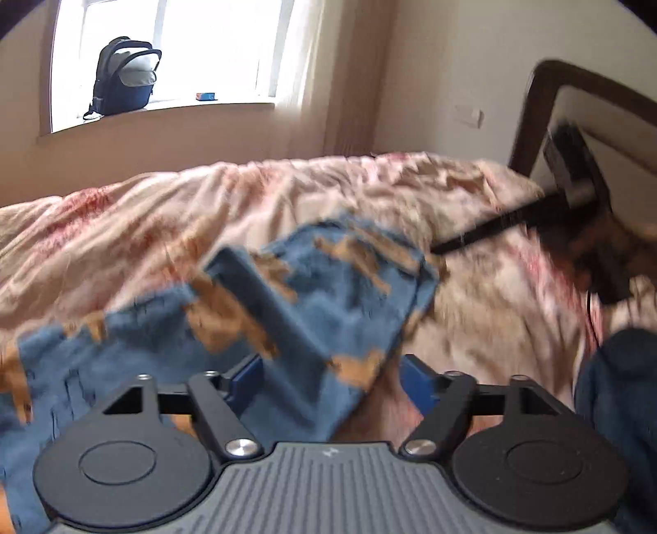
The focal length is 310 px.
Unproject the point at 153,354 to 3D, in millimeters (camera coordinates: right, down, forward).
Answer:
(-123, 48, 179)

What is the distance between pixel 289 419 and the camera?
17.5cm

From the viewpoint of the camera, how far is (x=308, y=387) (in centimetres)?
19.5

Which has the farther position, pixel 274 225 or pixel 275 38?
pixel 275 38

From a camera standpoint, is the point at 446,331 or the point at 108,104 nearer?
the point at 446,331

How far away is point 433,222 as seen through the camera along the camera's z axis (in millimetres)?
421

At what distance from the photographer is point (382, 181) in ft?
1.618

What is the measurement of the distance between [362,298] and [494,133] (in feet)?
3.754

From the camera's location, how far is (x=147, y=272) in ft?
0.800

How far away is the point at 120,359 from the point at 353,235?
253 millimetres

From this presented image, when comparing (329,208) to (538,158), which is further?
(538,158)

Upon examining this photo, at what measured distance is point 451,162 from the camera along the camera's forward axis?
68.0 centimetres

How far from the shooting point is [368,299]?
0.910 ft

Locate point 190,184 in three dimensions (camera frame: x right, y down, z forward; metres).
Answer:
(-0.196, -0.138, 0.371)

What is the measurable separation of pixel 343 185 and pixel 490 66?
1.038 meters

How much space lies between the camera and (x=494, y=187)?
63.0 cm

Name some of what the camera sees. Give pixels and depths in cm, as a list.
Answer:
- dark headboard (541, 107): 66.5 cm
- rumpled pink bedcover (143, 229): 28.1 cm
- pants (320, 287): 27.0 cm
- backpack (125, 76): 97.3 cm

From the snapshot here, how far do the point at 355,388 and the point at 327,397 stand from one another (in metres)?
0.020
